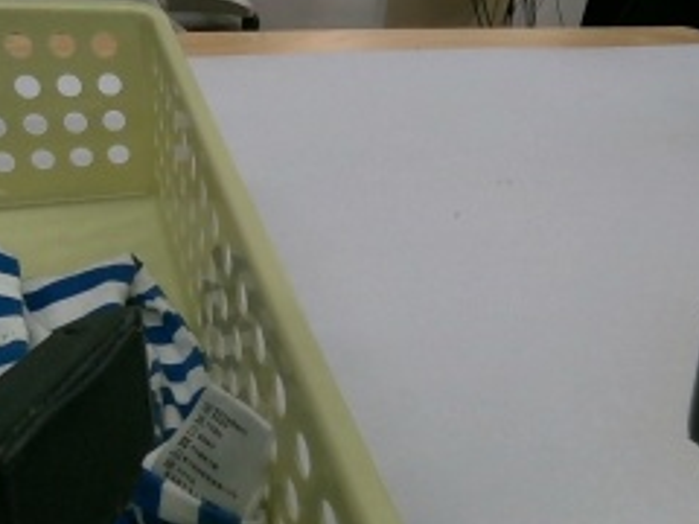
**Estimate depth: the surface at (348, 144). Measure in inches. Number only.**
14.0

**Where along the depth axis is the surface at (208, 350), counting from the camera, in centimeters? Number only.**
20.4

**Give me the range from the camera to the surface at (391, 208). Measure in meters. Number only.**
0.312

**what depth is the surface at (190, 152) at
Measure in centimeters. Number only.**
19.6

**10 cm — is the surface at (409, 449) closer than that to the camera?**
No.

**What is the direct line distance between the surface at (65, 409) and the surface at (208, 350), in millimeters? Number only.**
137

